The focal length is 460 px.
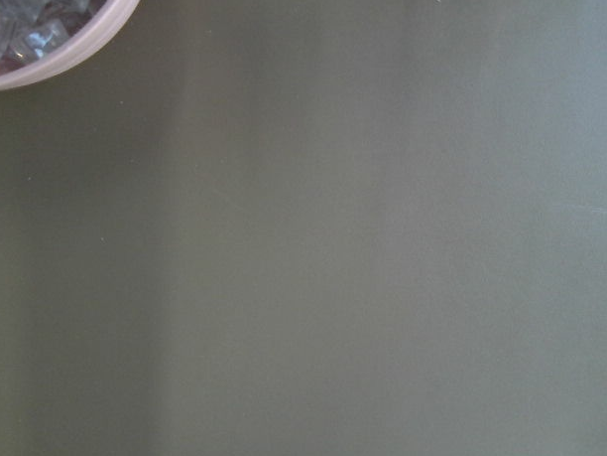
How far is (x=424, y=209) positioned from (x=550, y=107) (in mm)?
111

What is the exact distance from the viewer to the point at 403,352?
0.328 metres

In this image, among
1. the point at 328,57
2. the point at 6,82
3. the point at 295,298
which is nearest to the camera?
the point at 6,82

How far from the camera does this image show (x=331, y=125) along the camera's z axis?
11.91 inches

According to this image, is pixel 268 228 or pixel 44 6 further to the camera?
pixel 268 228

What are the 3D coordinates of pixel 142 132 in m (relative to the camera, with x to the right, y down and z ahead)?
(-0.103, -0.061, 0.294)

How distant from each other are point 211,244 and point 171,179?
50 millimetres

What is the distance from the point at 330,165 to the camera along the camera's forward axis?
30.6cm

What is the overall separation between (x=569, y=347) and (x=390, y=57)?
248 millimetres

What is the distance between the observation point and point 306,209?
0.309 m

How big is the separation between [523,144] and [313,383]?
0.222 m

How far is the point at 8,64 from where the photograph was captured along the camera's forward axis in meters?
0.237

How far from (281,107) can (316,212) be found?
0.072 m

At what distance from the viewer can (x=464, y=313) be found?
0.328 metres

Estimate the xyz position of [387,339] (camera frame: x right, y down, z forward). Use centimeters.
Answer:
(6.0, 7.9, 32.6)

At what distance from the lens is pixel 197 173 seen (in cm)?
30.0

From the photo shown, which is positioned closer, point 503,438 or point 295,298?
point 295,298

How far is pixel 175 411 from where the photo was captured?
1.053 feet

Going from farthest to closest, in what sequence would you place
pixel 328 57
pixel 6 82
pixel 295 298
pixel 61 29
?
pixel 295 298 → pixel 328 57 → pixel 61 29 → pixel 6 82

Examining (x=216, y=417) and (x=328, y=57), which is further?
(x=216, y=417)

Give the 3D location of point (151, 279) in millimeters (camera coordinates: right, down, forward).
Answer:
(-102, 34, 307)

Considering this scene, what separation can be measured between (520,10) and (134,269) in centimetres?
30.8

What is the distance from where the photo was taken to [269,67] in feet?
0.965
